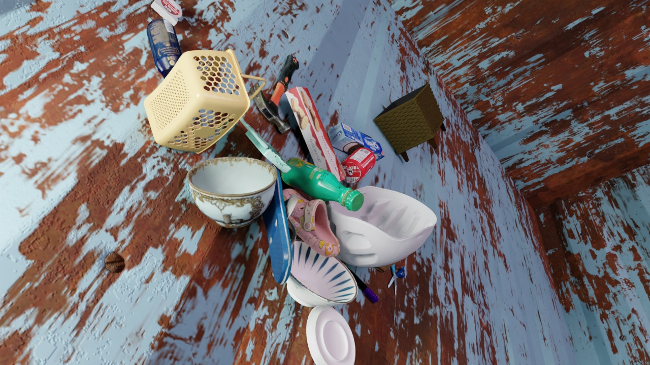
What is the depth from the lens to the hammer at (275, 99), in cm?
127.0
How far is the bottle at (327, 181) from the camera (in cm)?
103.5
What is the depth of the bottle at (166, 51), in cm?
92.2
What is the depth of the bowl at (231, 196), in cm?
84.6
